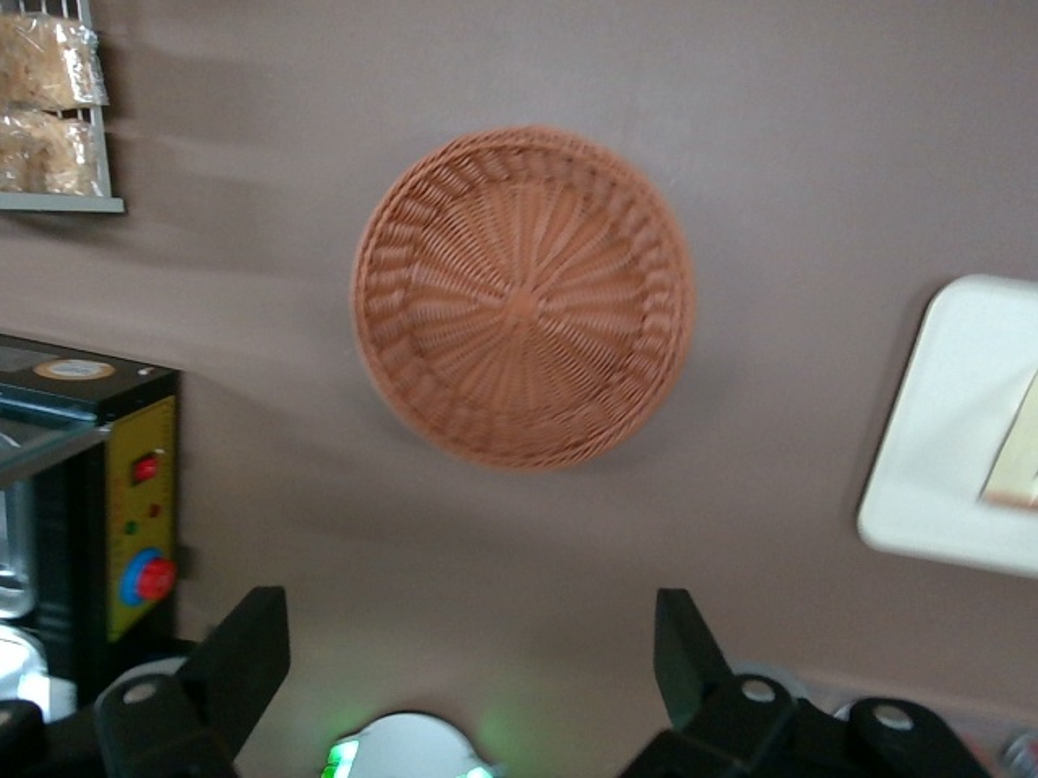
The round reddish-brown wicker basket width (cm)? No need to be exact. Don't use digits. twenty-nine centimetres
